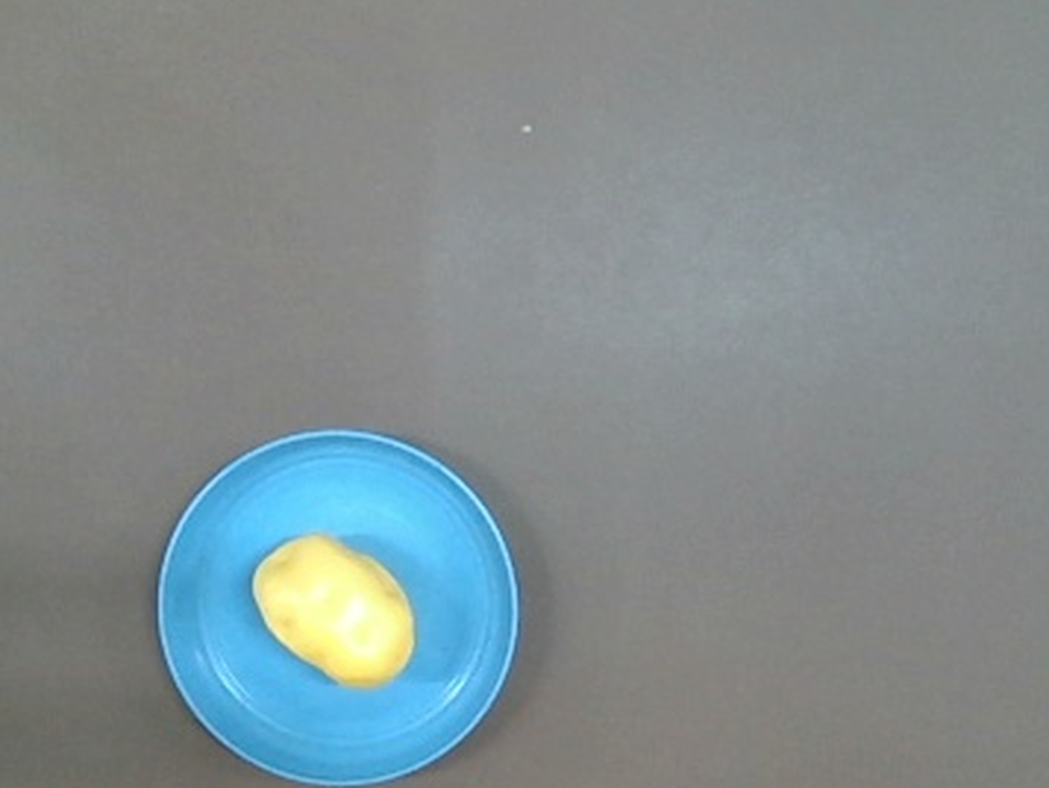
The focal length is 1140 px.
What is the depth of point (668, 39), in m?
0.61
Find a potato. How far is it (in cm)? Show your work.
Position in the image: (330, 610)
Edges: (263, 564), (411, 655)
Apparent size = sqrt((411 - 263)**2 + (655 - 564)**2) = 174 px
True size ~ 9.1 cm
Distance = focal length * true size / apparent size = 1140 * 9.1 / 174 = 59.6 cm
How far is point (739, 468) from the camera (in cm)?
63.2
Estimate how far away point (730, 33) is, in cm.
60.8
